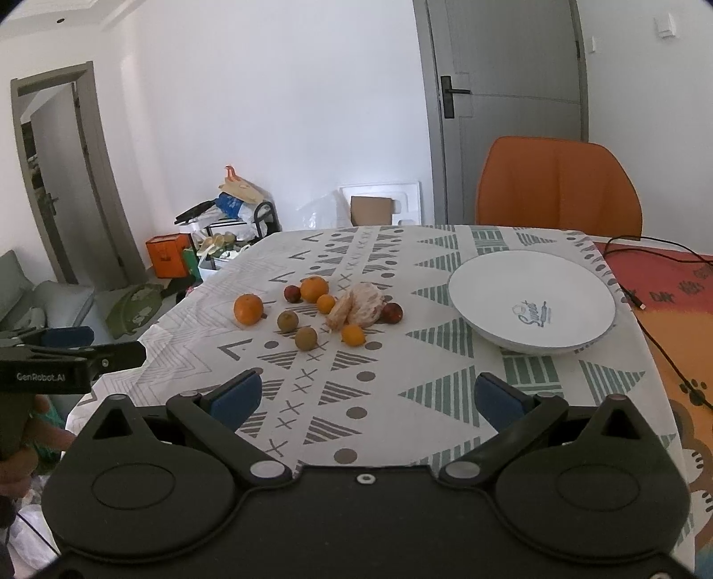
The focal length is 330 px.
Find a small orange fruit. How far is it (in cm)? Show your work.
Location: (248, 308)
Endpoints: (248, 294), (248, 325)
Span in pixels = 325 - 294 = 31 px
True span ≈ 4.2 cm
Distance from the camera = focal length × true span / span in pixels = 330 × 4.2 / 31 = 44.7 cm
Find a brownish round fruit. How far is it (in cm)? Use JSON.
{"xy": [305, 338], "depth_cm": 37.5}
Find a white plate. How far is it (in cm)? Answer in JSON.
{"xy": [530, 302], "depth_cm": 38.9}
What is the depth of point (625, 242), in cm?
52.5
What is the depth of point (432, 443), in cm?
25.3
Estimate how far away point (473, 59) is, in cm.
133.5
